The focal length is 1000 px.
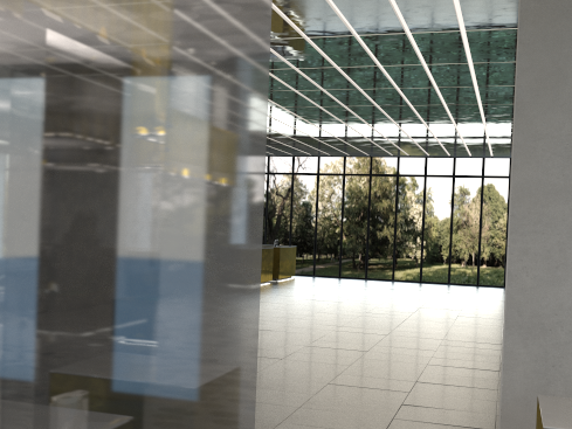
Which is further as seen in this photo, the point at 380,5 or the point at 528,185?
the point at 380,5

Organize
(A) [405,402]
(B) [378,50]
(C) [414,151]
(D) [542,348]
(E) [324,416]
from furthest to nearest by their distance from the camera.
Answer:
1. (C) [414,151]
2. (B) [378,50]
3. (A) [405,402]
4. (E) [324,416]
5. (D) [542,348]

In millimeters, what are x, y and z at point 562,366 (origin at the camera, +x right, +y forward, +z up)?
(2528, 10580, -1469)

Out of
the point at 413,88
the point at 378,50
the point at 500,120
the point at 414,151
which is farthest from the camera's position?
the point at 414,151

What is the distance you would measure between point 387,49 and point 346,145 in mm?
23656

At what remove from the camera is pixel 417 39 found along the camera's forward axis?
19263 mm

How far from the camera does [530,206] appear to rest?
10661 millimetres

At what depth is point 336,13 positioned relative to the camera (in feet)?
55.4

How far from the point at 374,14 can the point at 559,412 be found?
9948mm

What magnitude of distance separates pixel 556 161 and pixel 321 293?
2780cm

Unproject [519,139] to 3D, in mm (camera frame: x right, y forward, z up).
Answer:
(2169, 10689, 716)

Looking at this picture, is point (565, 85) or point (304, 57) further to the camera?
point (304, 57)

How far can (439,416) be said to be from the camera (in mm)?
14264

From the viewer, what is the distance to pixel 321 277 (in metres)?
50.4

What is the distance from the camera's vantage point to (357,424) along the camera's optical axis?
13171mm

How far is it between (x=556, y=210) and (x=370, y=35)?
8.89m

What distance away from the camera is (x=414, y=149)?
45.3 meters

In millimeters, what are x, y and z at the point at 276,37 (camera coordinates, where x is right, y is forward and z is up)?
(-210, 19007, 3229)

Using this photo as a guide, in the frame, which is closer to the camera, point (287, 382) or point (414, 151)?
point (287, 382)

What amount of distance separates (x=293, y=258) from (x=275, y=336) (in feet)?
82.9

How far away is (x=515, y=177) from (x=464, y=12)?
687cm

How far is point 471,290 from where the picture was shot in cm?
4596

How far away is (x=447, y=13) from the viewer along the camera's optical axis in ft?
55.8
